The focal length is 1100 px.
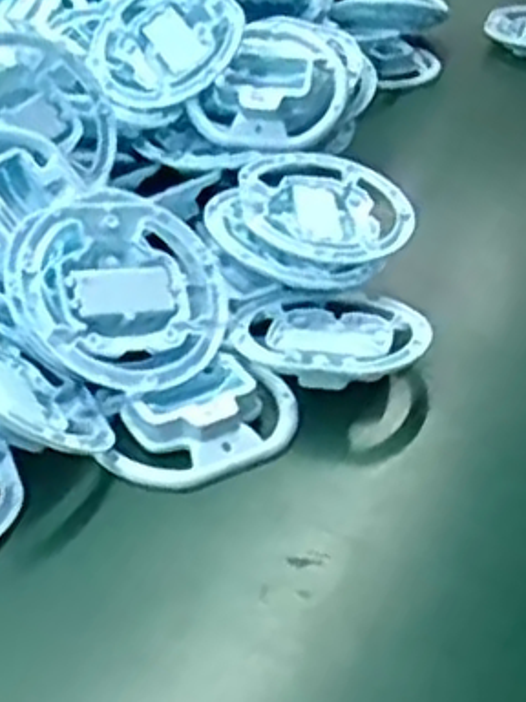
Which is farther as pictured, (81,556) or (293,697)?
(81,556)

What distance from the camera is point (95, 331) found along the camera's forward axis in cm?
56.6

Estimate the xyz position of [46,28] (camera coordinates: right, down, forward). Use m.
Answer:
(-0.147, -0.220, 0.763)

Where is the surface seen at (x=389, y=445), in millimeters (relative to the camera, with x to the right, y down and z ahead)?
(65, 48, 559)

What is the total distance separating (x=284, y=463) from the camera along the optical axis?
1.789 feet

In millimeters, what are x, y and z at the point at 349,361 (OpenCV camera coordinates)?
(45, 5, 563)

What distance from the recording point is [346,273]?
24.29 inches

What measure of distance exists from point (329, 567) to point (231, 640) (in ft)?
0.190

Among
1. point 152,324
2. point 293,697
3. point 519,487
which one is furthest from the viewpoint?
point 152,324

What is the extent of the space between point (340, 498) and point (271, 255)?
0.538ft

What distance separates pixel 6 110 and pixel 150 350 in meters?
0.174

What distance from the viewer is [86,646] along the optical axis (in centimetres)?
45.0

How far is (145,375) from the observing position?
1.814 ft

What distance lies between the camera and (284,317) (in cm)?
62.5

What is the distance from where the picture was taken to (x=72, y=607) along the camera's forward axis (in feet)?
1.538

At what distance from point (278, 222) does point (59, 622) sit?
274 mm

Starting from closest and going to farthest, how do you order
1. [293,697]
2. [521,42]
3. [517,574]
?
[293,697] → [517,574] → [521,42]

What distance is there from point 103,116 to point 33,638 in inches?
12.97

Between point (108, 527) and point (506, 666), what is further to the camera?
point (108, 527)

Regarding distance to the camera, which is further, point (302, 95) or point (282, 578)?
point (302, 95)

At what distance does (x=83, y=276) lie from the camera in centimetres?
56.7

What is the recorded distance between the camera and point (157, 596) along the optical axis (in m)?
0.475

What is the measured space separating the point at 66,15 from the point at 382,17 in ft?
0.994
